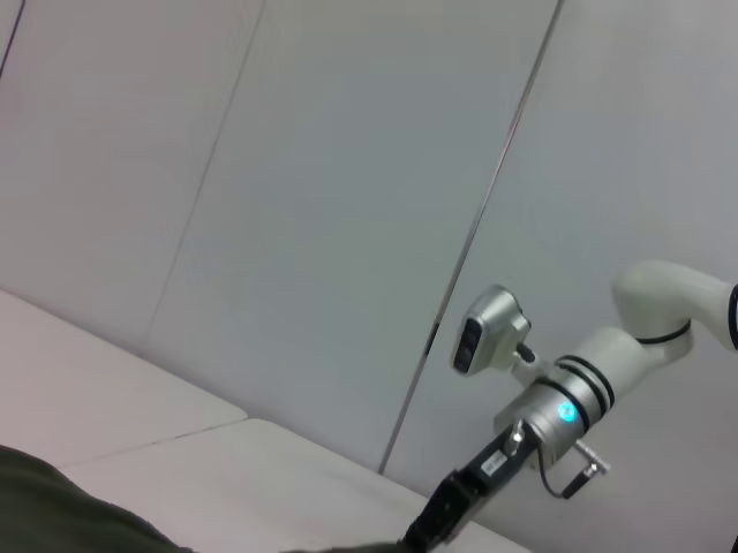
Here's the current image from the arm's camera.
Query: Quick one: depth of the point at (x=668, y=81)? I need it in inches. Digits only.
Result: 30.5
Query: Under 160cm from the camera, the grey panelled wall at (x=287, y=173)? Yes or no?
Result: Yes.
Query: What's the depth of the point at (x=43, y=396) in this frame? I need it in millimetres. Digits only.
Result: 701
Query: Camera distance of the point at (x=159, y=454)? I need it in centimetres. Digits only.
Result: 66.8
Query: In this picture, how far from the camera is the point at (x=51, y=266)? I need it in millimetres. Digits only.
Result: 1013
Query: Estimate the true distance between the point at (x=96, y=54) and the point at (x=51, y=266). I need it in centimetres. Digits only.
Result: 30.8
